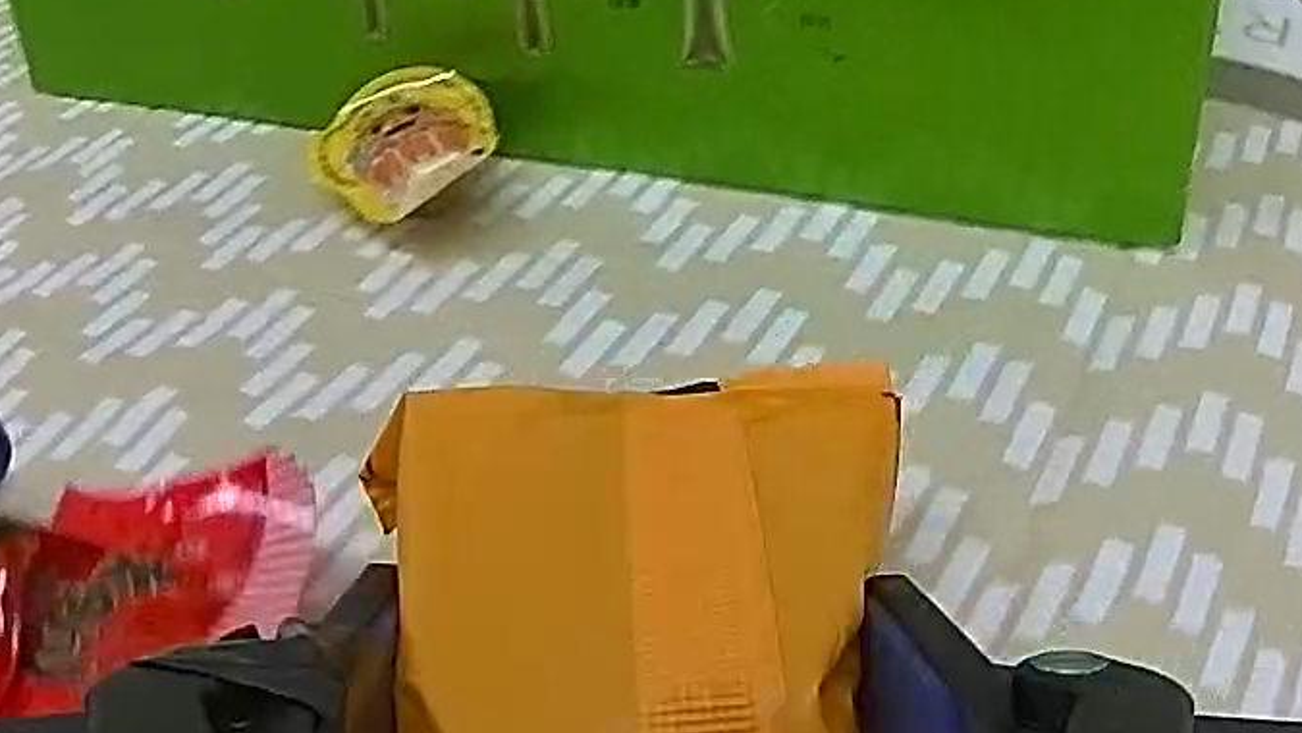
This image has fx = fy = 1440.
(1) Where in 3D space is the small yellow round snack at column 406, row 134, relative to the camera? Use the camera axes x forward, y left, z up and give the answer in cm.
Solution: [28.3, 4.7, 2.1]
